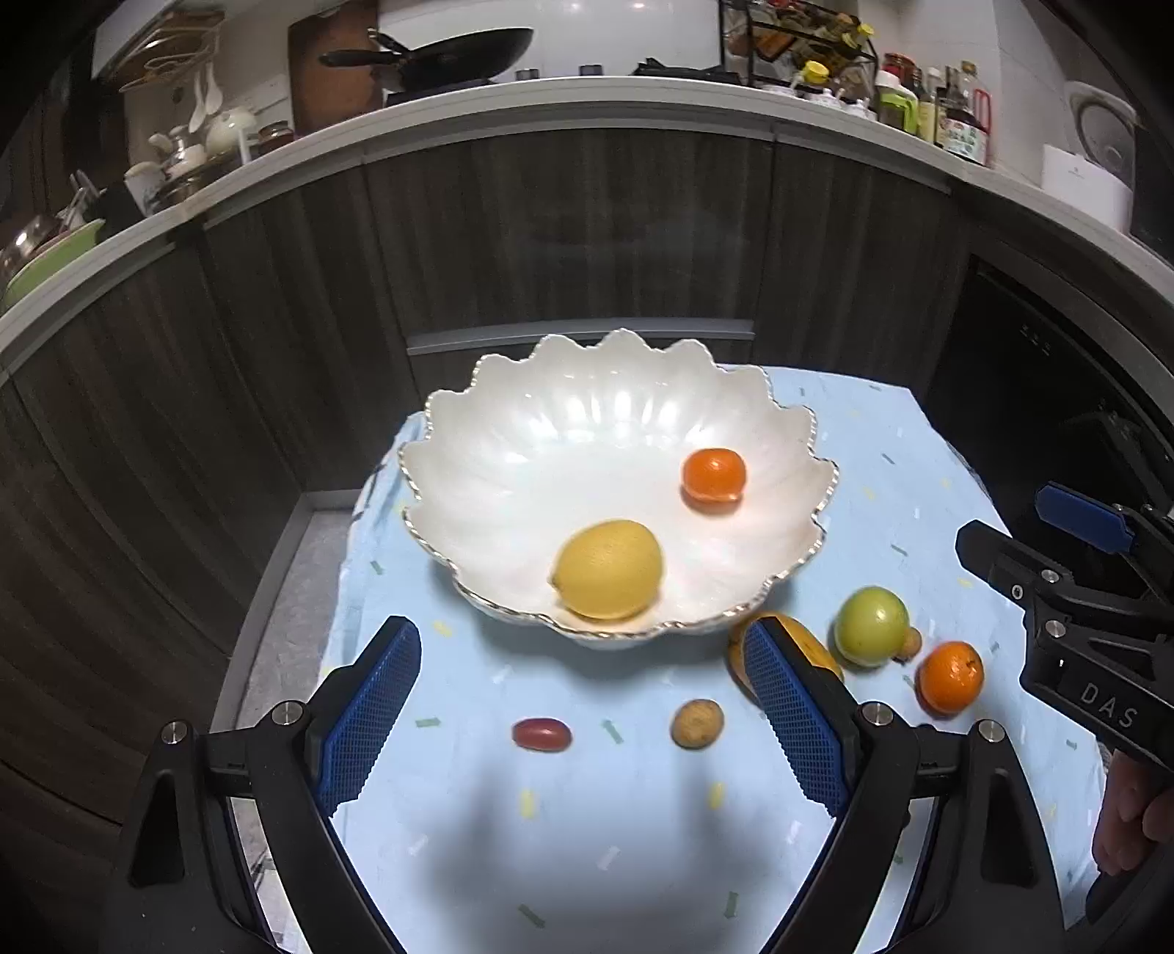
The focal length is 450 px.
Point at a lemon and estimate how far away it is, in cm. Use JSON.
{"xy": [608, 569], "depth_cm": 22.8}
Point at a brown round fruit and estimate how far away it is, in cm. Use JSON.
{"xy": [695, 724], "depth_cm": 20.2}
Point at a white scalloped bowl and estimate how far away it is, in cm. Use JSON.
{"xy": [513, 470], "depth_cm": 34.7}
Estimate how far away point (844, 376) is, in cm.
44.0
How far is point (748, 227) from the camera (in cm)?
55.0
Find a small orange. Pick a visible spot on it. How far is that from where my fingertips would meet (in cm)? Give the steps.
Where the fingertips would meet: pixel (581, 617), depth ≈ 13.1 cm
Small orange: pixel (714, 475), depth ≈ 29.6 cm
Forward = object depth − fingertip depth = 29.6 − 13.1 = 16.5 cm
Right of the fingertips ≈ 9.0 cm
Down from the fingertips ≈ -5.1 cm
Distance = √(forward² + right² + down²) = √(16.5² + 9.0² + (-5.1)²) = 19.5 cm
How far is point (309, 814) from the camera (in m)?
0.045
